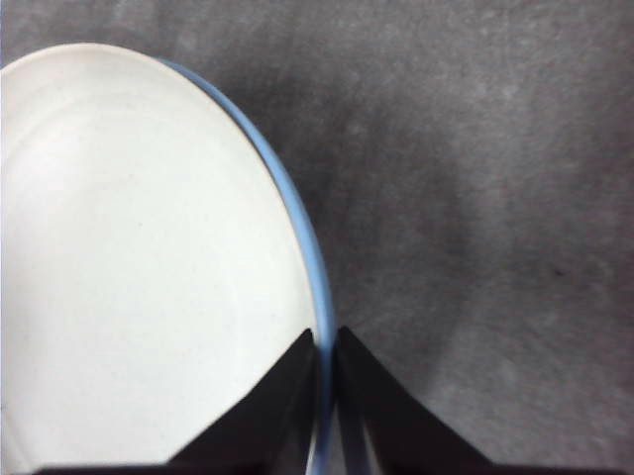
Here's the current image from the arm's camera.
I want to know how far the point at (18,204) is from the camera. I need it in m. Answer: That's 0.171 metres.
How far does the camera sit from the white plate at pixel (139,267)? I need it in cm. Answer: Depth: 14.7 centimetres.
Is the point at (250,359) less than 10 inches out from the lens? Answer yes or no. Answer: yes
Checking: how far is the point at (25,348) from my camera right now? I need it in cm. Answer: Looks like 16.6 centimetres.
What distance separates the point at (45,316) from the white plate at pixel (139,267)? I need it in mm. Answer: Best guess: 48 millimetres.
